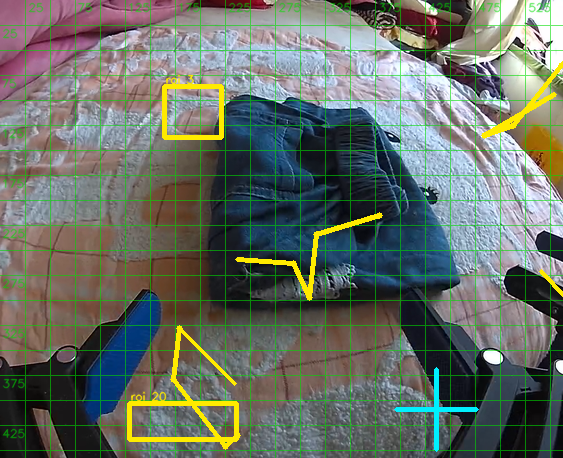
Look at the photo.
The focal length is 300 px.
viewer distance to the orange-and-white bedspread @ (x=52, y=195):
20.7 centimetres.
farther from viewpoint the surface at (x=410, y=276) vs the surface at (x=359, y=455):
The surface at (x=410, y=276).
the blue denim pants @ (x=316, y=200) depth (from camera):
17.9 centimetres.
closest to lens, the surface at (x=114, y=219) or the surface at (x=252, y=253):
The surface at (x=252, y=253).
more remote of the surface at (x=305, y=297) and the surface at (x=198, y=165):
The surface at (x=198, y=165).
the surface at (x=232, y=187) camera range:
17.7 centimetres.
